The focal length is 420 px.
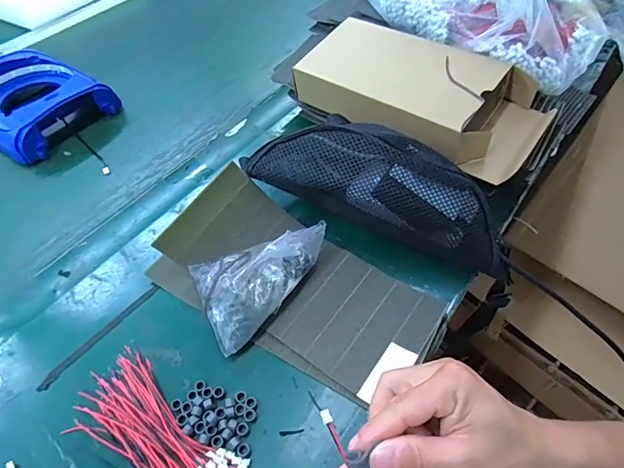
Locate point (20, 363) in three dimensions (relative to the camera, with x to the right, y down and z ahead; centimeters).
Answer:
(-28.4, 12.6, 41.5)

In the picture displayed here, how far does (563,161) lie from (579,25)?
0.36 metres

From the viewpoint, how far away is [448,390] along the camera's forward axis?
26.0cm

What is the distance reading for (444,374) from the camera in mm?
265

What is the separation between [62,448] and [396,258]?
0.35 metres

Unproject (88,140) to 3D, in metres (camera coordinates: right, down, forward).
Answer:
(-0.329, -0.138, 0.622)

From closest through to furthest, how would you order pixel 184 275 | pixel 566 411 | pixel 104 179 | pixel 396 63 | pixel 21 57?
pixel 184 275
pixel 396 63
pixel 104 179
pixel 21 57
pixel 566 411

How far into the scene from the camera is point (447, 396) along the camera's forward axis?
260mm

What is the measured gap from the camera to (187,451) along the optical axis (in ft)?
1.13

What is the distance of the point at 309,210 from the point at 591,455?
1.072 feet

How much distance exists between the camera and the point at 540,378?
0.78 m

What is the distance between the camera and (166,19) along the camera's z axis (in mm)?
872

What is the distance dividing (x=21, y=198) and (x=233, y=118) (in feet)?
1.00

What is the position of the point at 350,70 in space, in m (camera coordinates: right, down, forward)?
(0.048, -0.201, 0.516)

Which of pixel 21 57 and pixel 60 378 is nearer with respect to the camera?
pixel 60 378

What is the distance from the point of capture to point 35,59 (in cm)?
66.1

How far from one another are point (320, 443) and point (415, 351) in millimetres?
114

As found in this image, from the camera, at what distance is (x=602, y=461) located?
0.860ft

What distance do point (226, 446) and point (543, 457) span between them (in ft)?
0.77

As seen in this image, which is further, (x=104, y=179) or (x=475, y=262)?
(x=104, y=179)

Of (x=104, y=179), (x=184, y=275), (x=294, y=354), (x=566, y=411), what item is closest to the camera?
(x=294, y=354)

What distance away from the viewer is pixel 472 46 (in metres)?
0.49

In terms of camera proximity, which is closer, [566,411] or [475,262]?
[475,262]
